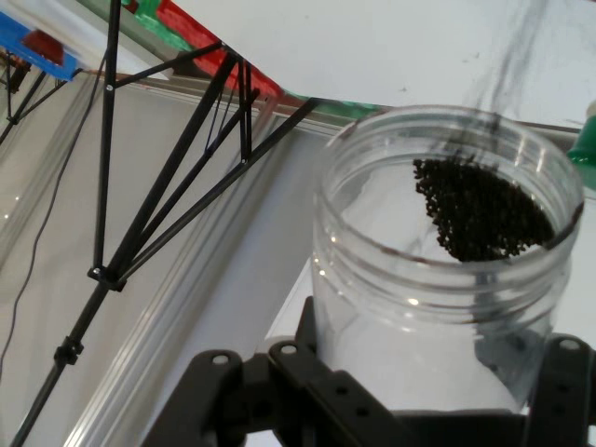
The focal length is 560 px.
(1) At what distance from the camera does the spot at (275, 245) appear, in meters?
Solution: 1.042 meters.
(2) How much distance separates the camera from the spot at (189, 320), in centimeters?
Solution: 113.6 centimeters.
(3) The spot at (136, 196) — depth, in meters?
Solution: 1.696 meters.
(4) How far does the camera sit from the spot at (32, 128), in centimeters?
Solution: 290.9 centimeters.
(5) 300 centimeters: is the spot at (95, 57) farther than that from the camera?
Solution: No.
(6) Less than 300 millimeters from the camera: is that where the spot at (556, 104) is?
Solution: No.
